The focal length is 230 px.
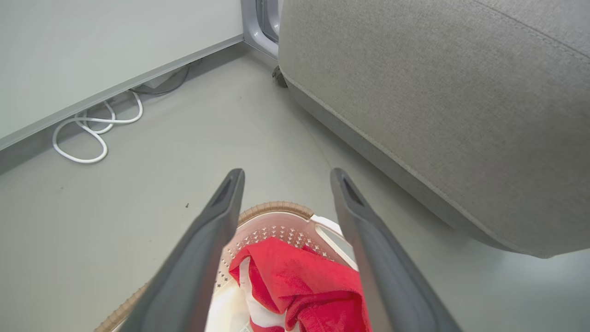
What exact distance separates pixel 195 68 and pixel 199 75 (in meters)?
0.04

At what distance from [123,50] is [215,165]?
0.30 meters

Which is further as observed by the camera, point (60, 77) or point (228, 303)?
point (60, 77)

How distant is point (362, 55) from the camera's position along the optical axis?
30.8 cm

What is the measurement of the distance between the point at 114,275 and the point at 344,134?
1.502ft

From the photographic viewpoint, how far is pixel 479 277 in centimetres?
37.7

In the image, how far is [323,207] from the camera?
44.0 centimetres

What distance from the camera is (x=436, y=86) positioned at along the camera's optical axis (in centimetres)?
25.8

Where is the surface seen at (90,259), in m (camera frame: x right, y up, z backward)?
(-0.338, -0.165, -0.353)

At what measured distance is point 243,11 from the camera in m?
0.58

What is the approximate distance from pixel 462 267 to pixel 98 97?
77.8 centimetres

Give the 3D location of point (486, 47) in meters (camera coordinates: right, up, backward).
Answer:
(0.189, 0.110, -0.215)

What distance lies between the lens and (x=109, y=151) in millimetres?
467

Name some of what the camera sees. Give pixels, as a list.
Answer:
- white cable [92,134]

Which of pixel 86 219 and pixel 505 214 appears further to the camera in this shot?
pixel 86 219

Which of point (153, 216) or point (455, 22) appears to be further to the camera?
point (153, 216)

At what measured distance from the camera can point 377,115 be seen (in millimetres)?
340

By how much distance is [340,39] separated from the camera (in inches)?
12.63
